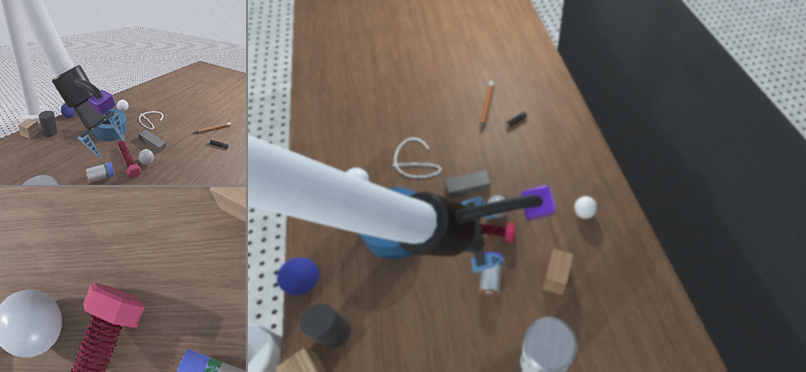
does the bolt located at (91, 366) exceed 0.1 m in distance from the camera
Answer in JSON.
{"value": true}
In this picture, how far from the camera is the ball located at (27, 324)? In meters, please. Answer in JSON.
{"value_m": 0.224}
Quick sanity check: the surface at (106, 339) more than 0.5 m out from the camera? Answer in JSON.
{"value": false}
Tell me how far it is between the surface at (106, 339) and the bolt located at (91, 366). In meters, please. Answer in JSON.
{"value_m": 0.017}
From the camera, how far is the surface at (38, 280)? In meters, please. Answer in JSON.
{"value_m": 0.264}
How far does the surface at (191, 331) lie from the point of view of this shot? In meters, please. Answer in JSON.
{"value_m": 0.230}
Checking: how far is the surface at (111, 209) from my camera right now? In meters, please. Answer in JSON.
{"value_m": 0.248}
